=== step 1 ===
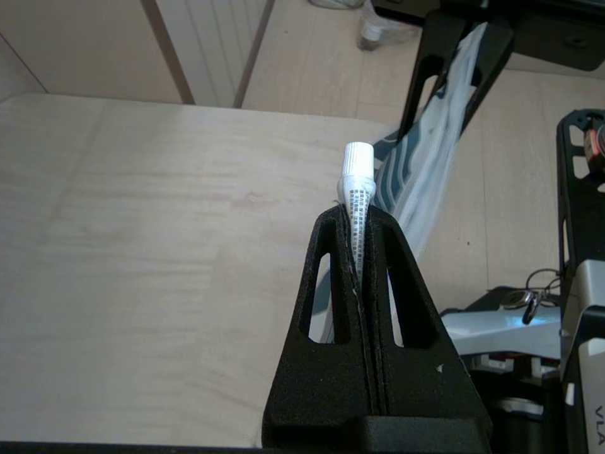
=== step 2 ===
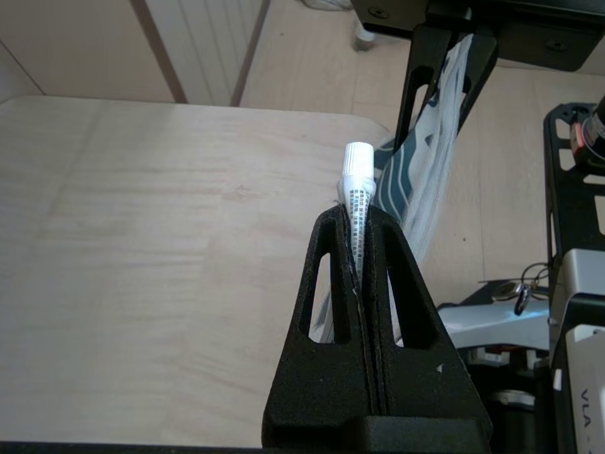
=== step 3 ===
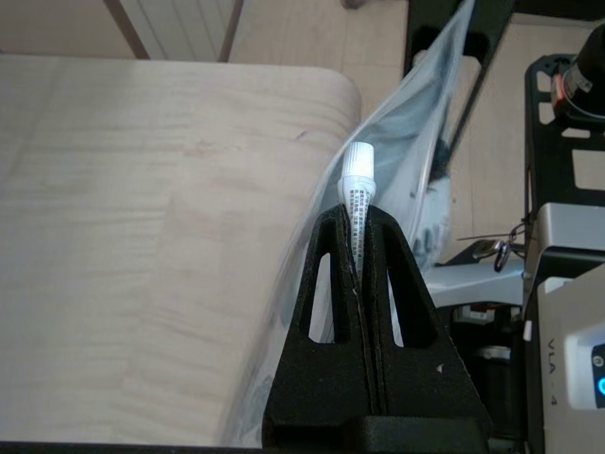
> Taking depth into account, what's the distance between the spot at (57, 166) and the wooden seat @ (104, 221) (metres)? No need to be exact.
0.07 m
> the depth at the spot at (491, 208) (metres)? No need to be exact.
1.08 m
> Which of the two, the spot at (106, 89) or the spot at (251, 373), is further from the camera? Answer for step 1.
the spot at (106, 89)
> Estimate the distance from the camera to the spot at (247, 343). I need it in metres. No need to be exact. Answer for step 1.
0.26 m
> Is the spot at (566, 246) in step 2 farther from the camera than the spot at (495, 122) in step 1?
no
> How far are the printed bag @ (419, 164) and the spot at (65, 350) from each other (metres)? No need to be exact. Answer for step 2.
0.25 m
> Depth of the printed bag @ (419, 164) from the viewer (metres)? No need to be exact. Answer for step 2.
0.16 m
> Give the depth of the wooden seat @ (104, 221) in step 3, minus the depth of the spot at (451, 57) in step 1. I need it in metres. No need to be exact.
0.13 m
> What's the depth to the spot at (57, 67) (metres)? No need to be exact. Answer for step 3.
0.36 m
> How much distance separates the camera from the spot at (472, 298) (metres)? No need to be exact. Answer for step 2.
0.80 m
